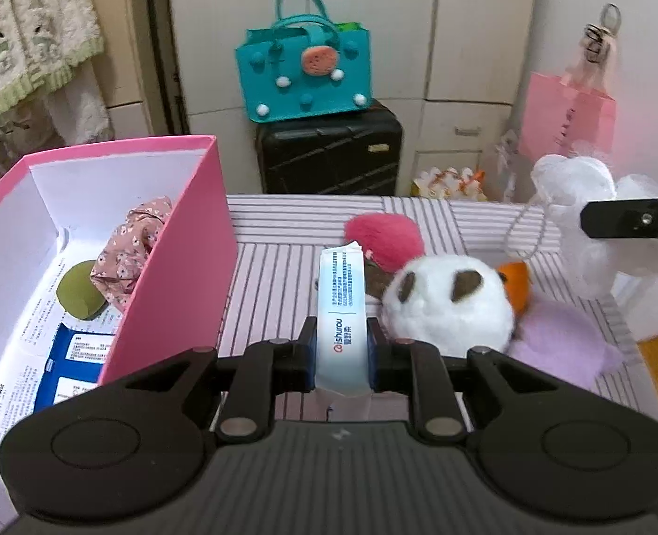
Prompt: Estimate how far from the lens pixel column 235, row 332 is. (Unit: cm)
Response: 24.0 centimetres.

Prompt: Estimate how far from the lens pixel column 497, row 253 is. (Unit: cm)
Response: 29.9 centimetres.

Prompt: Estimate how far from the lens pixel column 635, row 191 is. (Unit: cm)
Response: 12.6 centimetres.

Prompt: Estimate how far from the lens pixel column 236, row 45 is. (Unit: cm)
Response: 74.2 centimetres.

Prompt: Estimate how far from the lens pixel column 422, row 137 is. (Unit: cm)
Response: 104.1 centimetres.

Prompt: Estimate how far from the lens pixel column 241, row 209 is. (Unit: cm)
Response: 33.2 centimetres.

